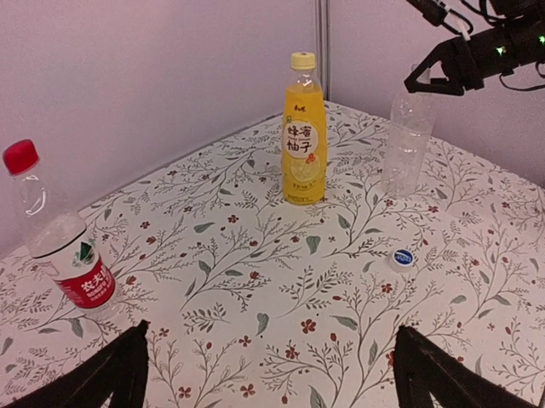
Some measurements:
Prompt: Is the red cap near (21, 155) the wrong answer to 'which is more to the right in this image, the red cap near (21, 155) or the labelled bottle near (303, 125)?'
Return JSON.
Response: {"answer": "yes"}

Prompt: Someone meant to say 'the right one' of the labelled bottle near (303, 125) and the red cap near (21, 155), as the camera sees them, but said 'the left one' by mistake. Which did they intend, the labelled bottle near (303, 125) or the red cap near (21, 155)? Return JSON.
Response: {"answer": "the labelled bottle"}

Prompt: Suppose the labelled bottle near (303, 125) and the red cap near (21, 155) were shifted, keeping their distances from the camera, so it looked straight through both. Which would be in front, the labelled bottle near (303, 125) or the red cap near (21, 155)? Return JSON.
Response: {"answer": "the red cap"}

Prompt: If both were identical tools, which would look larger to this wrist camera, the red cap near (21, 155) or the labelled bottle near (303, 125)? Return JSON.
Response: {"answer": "the red cap"}

